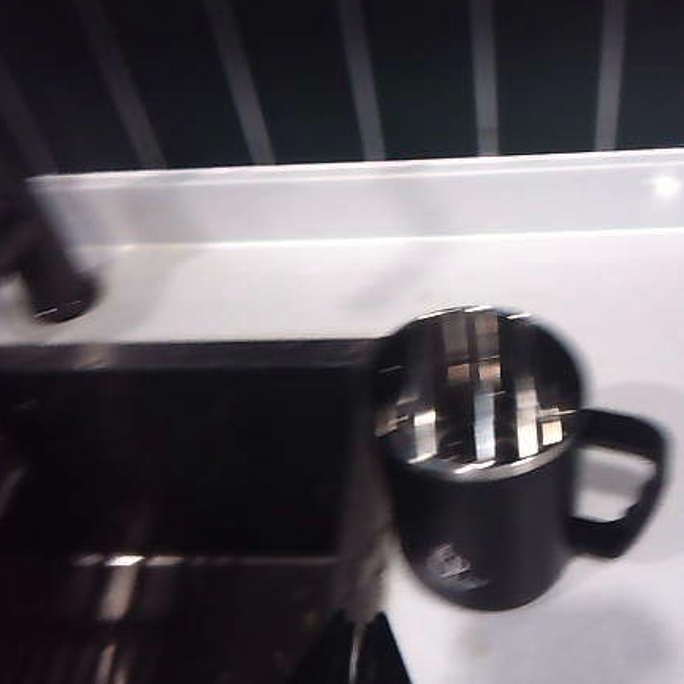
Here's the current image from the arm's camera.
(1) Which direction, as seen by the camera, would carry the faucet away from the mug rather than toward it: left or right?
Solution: left
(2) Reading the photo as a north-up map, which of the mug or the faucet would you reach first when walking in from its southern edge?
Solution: the mug
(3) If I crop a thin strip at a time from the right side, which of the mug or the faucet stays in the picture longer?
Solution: the faucet
